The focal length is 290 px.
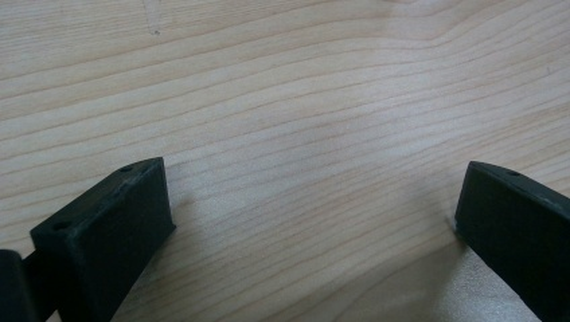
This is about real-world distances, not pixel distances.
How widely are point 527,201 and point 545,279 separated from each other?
0.017 m

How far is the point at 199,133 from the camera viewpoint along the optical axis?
4.51 inches

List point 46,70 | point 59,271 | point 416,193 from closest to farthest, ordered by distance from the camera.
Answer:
1. point 59,271
2. point 416,193
3. point 46,70

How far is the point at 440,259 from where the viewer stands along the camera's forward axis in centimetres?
9.6

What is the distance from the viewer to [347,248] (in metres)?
0.097

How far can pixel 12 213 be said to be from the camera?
0.332ft

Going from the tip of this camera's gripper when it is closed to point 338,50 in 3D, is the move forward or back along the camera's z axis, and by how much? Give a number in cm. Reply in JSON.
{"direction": "forward", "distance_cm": 1.9}

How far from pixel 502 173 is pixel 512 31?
10.5 cm

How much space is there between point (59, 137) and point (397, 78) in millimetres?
140

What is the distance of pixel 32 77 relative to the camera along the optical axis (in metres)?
0.125

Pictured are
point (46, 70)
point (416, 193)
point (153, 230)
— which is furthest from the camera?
point (46, 70)

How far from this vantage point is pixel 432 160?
111 millimetres

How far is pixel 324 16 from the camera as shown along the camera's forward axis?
141mm

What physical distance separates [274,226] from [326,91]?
0.060 meters

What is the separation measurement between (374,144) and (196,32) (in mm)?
96

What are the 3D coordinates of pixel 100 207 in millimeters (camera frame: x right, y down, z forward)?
(-39, 10, 61)

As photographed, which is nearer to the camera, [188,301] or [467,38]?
[188,301]

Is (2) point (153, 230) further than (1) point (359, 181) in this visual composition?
No

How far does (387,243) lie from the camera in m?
0.098

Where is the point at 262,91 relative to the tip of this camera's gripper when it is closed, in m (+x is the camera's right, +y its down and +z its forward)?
(-0.019, -0.037, 0.009)

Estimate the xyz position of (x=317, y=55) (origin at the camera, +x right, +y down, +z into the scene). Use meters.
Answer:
(0.015, -0.047, 0.131)

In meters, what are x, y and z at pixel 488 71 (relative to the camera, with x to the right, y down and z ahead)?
(0.090, -0.040, 0.128)

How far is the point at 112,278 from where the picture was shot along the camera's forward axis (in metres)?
0.063

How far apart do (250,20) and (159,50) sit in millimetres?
45

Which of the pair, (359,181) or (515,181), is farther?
(359,181)

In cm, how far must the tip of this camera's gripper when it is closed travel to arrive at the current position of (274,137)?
2.2

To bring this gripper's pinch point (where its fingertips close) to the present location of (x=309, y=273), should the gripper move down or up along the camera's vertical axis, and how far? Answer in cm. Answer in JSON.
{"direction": "down", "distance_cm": 2.9}
